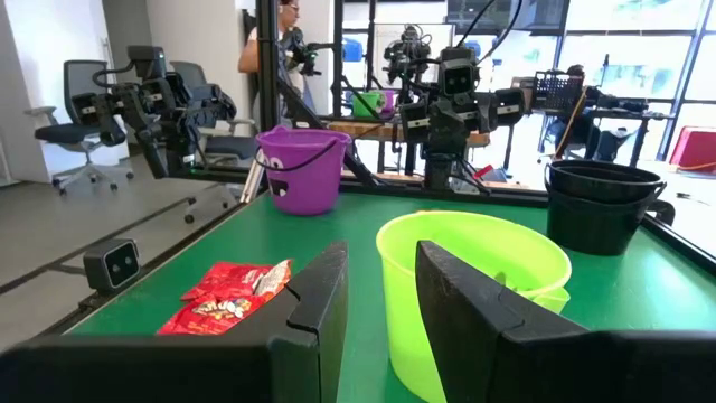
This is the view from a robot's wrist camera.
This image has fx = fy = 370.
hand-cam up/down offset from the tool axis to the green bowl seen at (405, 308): 4 inches down
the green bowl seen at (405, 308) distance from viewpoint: 10 inches
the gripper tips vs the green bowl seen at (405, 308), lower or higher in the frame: Higher
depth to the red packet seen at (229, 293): 15 inches
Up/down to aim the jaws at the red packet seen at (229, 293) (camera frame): Down
